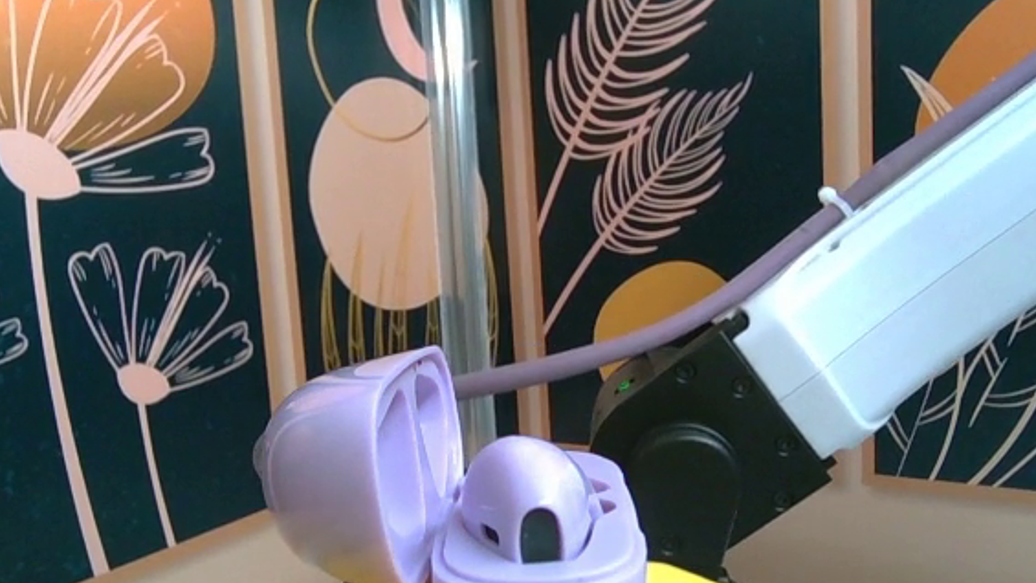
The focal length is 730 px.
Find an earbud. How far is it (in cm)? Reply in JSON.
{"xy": [527, 495], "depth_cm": 6.5}
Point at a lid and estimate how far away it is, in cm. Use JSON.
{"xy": [360, 455], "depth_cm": 6.7}
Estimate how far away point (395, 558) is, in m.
0.068
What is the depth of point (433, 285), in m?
0.856
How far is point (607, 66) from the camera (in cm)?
75.6
